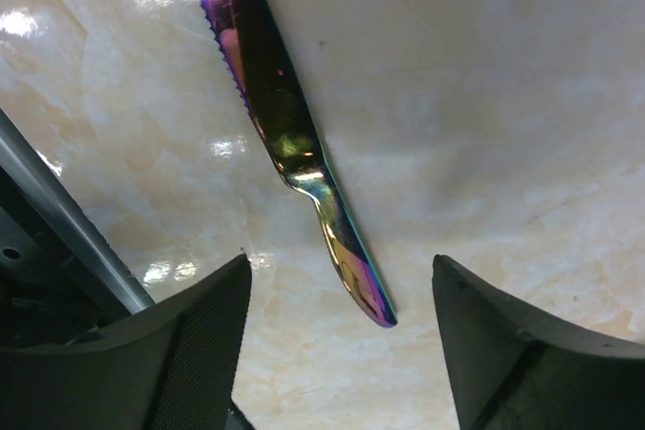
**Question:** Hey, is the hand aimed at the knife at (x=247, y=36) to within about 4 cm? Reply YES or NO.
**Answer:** NO.

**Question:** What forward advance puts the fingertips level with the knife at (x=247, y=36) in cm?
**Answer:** 3.1

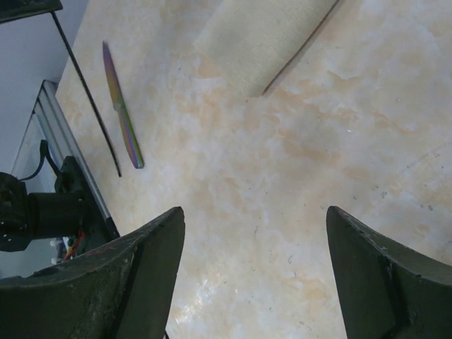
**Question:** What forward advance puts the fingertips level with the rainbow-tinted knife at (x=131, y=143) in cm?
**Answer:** 19.0

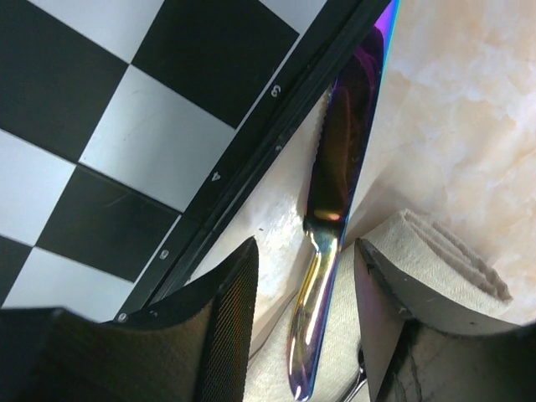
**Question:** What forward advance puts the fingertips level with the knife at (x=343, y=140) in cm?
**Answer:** 2.7

